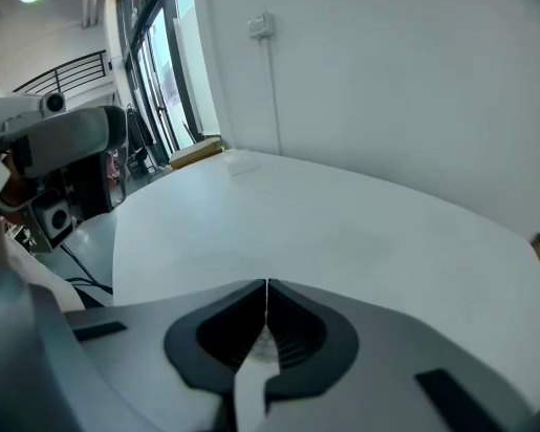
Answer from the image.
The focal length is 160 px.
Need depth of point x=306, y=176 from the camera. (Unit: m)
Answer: Roughly 0.420m from the viewpoint.
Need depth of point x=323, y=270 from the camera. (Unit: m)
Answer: Roughly 0.209m from the viewpoint.
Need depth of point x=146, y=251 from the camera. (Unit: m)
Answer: Roughly 0.277m from the viewpoint.
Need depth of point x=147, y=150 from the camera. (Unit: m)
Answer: Roughly 2.514m from the viewpoint.
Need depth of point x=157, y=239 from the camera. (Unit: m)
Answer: Roughly 0.302m from the viewpoint.
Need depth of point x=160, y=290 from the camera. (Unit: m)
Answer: Roughly 0.207m from the viewpoint.
